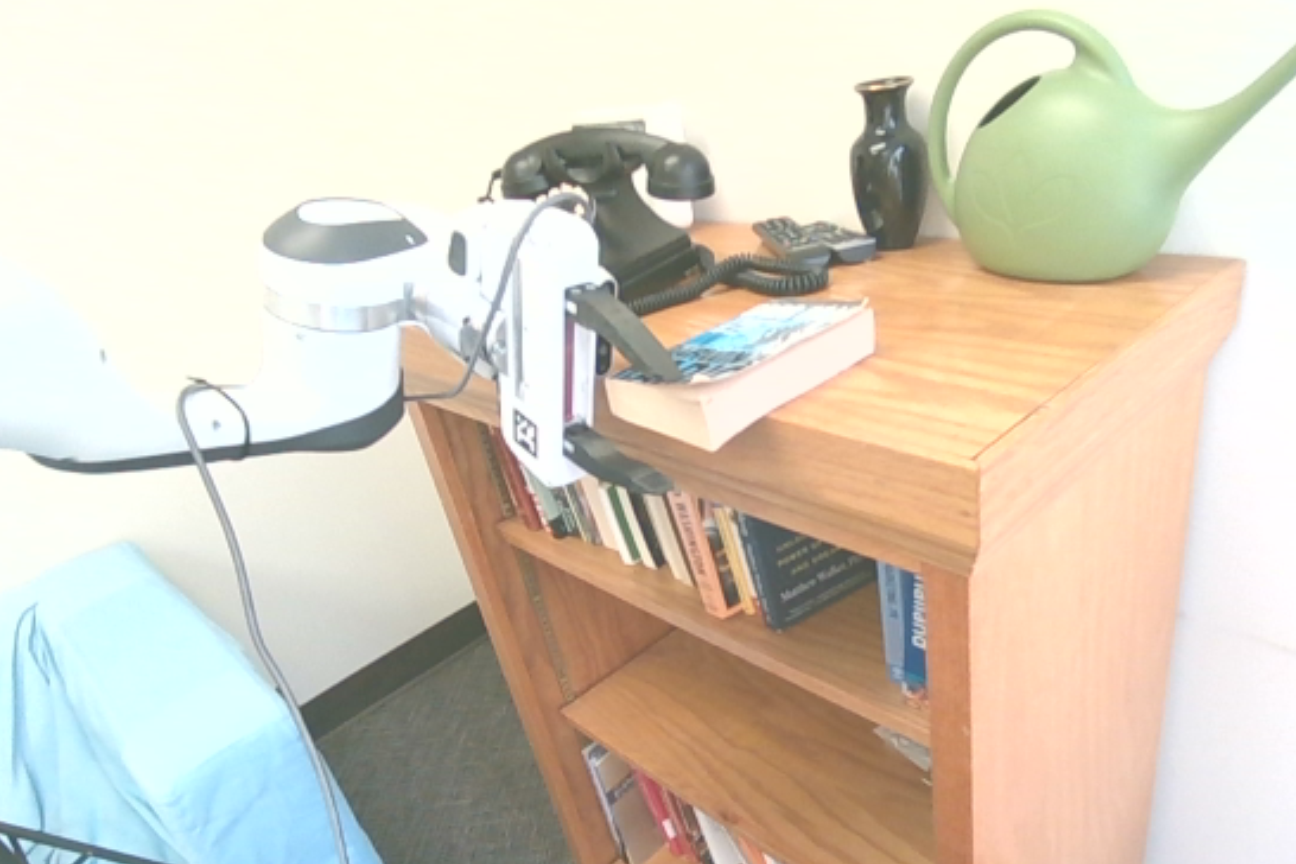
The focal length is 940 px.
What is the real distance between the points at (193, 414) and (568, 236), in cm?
27.6
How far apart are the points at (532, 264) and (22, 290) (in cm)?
27.2
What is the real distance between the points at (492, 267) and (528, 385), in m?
0.085
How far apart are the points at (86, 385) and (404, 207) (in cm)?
29.4
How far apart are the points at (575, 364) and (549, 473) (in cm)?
8.9
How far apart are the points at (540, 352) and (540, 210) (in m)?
0.092
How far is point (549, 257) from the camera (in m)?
0.593
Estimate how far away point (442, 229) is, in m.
0.708
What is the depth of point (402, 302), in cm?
68.2
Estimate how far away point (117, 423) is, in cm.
55.6
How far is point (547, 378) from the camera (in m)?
0.653
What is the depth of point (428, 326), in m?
0.698
